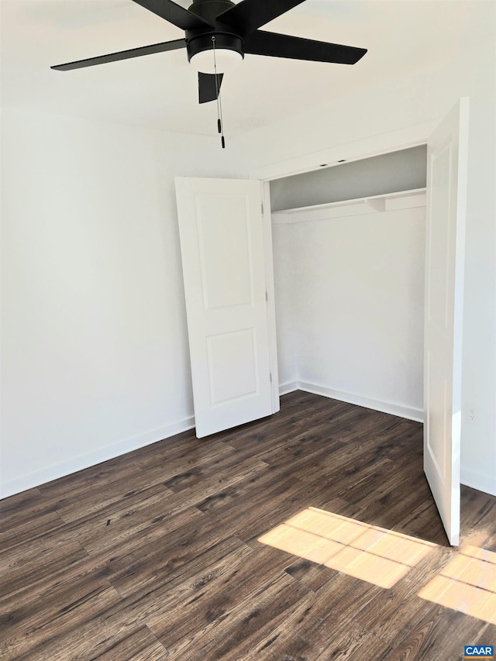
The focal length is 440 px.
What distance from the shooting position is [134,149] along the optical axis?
3.33m

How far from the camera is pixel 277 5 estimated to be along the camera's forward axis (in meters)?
1.34

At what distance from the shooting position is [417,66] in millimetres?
2551

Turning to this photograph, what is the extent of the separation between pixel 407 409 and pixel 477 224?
1.82m

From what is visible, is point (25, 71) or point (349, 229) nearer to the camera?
point (25, 71)

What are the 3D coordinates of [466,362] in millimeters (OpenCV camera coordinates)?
(1303, 189, 2605)

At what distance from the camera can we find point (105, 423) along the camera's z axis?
3.38 meters

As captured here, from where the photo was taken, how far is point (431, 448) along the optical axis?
2.61 meters

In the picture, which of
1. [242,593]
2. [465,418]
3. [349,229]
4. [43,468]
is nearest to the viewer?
[242,593]

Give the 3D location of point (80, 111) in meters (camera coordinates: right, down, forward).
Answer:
(-1.11, -1.45, 2.90)

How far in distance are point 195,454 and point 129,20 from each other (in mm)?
2747

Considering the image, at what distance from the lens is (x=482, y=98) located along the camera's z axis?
7.82 feet

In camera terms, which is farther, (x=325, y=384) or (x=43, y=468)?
(x=325, y=384)

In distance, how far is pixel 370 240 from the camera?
12.6 ft

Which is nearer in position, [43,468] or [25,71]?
[25,71]

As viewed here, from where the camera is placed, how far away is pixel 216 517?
2574 mm

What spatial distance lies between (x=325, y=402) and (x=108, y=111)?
3.10m

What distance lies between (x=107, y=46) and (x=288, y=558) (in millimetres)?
2617

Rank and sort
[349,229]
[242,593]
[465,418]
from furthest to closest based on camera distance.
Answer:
[349,229]
[465,418]
[242,593]

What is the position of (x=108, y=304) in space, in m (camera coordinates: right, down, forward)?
(-1.06, -0.19, 3.32)

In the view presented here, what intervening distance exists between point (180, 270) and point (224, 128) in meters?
1.22

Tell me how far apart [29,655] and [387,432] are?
8.88ft

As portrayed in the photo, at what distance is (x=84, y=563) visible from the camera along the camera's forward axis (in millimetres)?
2281
